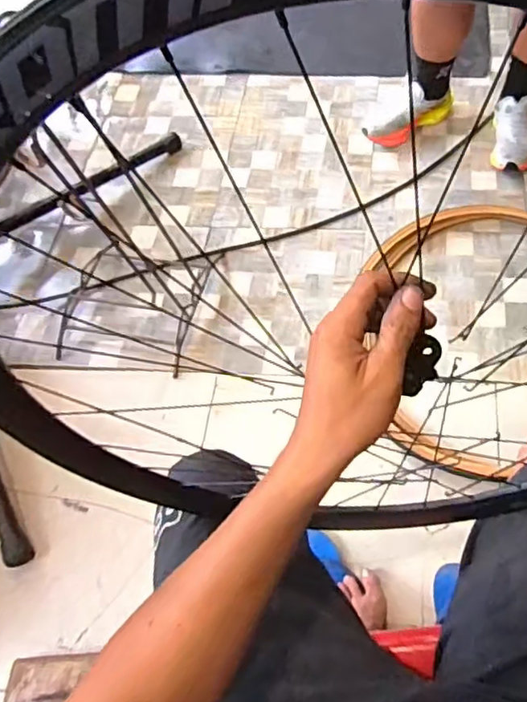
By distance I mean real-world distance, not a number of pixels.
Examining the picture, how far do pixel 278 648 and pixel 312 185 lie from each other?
1.179 m

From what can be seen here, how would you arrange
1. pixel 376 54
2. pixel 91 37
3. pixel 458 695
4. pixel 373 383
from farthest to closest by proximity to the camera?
pixel 376 54
pixel 458 695
pixel 373 383
pixel 91 37

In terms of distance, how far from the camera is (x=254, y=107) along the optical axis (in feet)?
5.465

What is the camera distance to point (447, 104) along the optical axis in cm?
148.2

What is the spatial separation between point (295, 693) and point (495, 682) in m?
0.180

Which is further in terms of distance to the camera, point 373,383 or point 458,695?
point 458,695

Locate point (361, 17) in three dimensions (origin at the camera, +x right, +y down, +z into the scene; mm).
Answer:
(284, -973, 1611)

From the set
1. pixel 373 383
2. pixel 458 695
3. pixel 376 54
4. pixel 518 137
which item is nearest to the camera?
pixel 373 383

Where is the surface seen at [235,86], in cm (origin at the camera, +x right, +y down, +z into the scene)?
(-7.5, -82.5, 180.5)

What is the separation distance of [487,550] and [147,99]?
1.613 metres

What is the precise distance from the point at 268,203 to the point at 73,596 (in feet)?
3.156

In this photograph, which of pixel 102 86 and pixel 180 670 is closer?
pixel 180 670

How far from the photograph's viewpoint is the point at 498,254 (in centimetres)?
130.5

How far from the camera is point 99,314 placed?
58.24 inches

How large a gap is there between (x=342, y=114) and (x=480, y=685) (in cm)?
143.1

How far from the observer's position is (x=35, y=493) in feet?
4.236

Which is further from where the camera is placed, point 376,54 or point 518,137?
point 376,54

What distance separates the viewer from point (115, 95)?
1772 mm

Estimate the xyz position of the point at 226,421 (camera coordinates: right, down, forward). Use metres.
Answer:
(-0.064, 0.139, 1.307)

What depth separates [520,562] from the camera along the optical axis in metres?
0.600

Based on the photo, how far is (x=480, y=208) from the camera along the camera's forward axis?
4.502 ft

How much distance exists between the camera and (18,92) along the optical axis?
286 mm

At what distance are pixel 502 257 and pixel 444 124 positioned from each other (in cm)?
45.2
